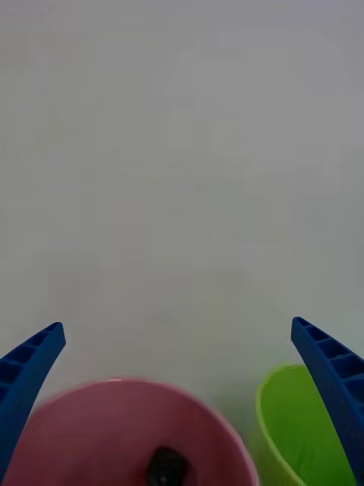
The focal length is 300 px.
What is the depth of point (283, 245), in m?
0.328
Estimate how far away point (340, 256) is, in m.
0.347
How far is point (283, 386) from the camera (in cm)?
29.8
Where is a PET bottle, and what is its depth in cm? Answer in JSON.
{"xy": [169, 466], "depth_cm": 24.3}
